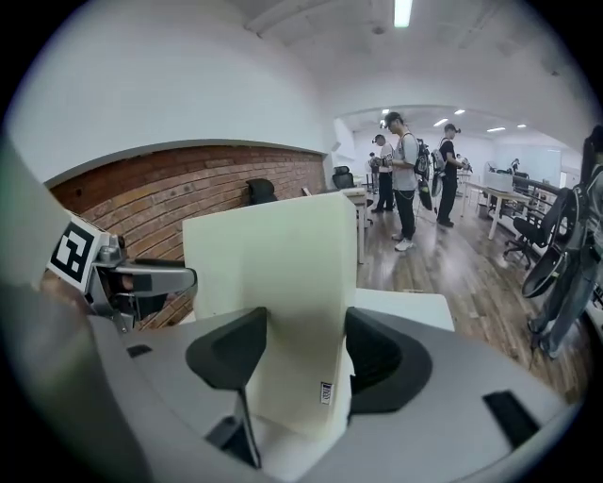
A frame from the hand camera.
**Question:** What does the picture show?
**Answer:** A gripper's dark-tipped jaws are around a pale, boxy object in a bright room where several people stand in the background.

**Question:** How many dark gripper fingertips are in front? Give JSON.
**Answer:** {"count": 2}

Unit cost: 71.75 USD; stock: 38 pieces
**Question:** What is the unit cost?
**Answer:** 71.75 USD

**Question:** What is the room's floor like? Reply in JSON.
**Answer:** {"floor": "wood-look planks"}

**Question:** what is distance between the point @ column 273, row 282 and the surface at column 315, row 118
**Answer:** 2.68 meters

